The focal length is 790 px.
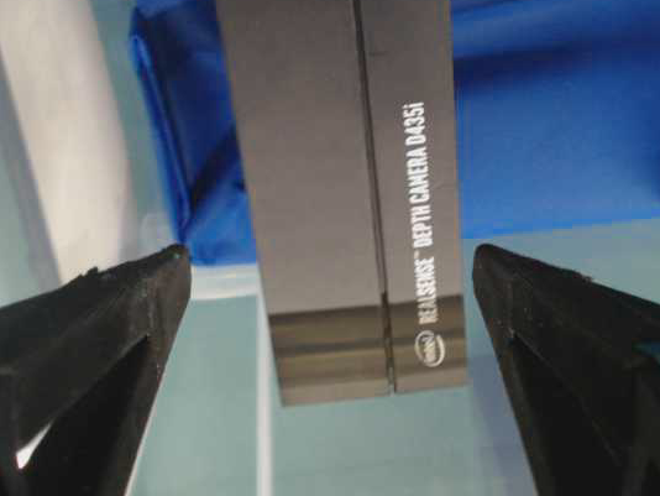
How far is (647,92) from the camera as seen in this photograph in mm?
282

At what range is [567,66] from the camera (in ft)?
0.902

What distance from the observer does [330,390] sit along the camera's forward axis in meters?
0.217

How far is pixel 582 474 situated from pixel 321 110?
0.097m

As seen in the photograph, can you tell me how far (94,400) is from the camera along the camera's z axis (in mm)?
136

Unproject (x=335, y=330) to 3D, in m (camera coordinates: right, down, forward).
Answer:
(0.001, 0.022, 0.209)

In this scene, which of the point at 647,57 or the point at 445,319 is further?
the point at 647,57

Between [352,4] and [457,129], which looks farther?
[457,129]

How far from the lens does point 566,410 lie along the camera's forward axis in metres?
0.133

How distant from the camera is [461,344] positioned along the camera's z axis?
214 millimetres

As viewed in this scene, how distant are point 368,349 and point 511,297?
79 mm

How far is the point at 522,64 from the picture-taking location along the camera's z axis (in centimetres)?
27.3

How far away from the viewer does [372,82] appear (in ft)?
0.585

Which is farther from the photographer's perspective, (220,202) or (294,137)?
(220,202)

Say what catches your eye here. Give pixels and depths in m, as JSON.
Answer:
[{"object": "tub", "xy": [52, 128], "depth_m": 0.181}, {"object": "black box", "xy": [347, 165], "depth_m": 0.188}]

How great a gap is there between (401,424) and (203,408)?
0.303 ft

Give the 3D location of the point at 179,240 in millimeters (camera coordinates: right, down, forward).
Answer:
(-54, -3, 284)

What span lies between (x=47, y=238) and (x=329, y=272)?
6.9 cm
